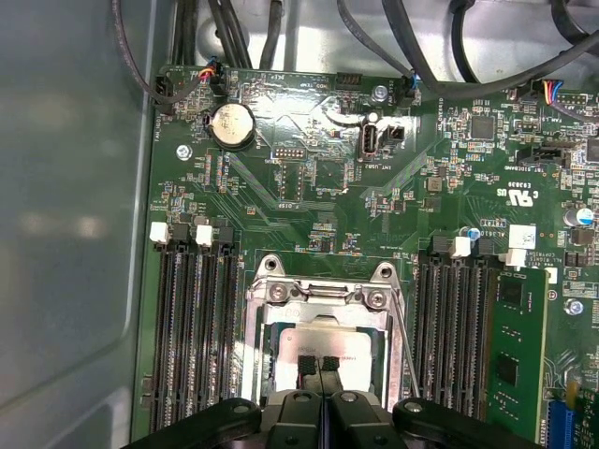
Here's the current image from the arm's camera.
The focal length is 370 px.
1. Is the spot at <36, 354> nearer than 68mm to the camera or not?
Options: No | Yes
No
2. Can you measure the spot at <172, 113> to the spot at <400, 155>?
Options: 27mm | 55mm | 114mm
114mm
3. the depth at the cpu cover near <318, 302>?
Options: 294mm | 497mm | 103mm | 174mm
174mm
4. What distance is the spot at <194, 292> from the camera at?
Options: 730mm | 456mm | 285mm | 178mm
178mm
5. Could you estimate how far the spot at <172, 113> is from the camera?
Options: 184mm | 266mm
184mm
